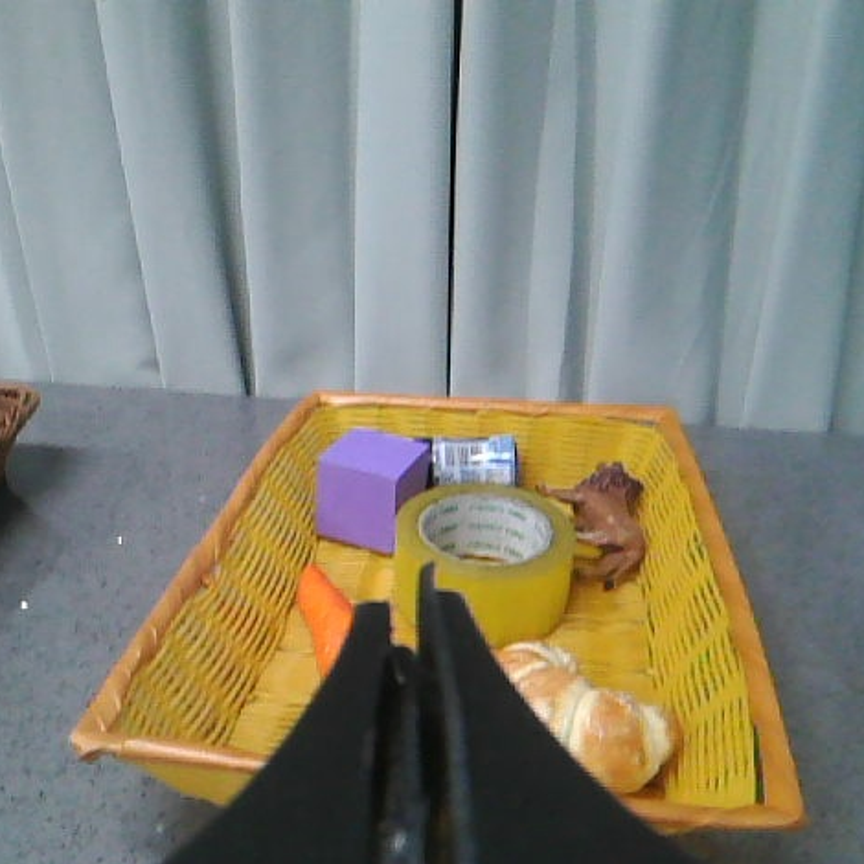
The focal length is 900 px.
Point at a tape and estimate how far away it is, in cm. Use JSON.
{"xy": [497, 543], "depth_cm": 59.1}
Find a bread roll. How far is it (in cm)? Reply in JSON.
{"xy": [618, 736], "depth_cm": 39.5}
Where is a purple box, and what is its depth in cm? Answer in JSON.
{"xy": [370, 469], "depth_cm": 58.8}
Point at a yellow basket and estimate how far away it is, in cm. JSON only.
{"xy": [206, 690], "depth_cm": 44.8}
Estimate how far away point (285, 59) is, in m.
0.73
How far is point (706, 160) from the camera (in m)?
0.72
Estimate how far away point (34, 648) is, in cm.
53.9
